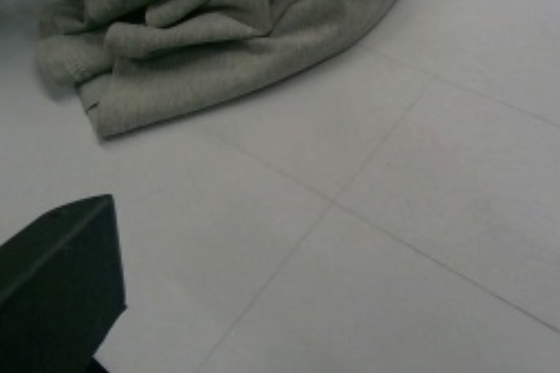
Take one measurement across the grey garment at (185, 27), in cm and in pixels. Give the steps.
Real span ≈ 19.2 cm
Edge pixels: (42, 27), (369, 27)
Span in the image = 369 - 42 = 327 px
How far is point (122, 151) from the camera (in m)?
0.244
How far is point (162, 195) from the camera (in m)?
0.226
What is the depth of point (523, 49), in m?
0.254
